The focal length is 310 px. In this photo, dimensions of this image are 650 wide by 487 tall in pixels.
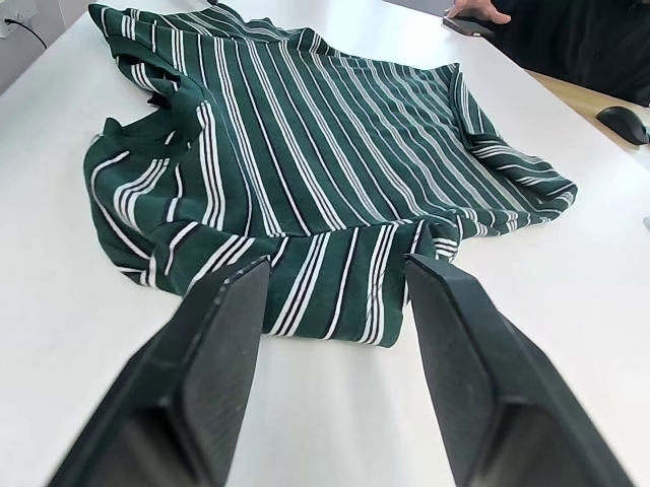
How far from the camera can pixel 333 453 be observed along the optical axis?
11.9cm

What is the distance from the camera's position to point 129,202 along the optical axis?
0.475ft

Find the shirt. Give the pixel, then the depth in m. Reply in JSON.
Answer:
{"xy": [304, 131], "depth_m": 0.258}

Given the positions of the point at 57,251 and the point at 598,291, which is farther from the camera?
the point at 598,291

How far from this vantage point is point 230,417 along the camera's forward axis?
7.0 cm

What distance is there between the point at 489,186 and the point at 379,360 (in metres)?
0.21

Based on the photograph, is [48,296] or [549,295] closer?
[48,296]

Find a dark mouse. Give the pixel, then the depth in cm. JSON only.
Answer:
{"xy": [626, 121], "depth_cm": 53.4}

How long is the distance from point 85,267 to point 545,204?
1.122ft

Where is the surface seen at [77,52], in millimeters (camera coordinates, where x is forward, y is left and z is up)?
(268, 221, 181)

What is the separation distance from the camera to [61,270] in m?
0.14

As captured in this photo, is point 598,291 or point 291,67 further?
point 291,67

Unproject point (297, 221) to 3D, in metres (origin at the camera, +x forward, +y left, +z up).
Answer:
(0.185, 0.019, 0.021)

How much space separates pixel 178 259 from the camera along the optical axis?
136mm

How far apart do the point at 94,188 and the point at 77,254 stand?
0.115 feet

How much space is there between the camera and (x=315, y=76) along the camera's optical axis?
1.117ft

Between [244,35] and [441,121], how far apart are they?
0.798 feet

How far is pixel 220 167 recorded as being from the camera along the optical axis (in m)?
0.18

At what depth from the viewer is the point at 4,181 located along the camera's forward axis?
0.17 meters
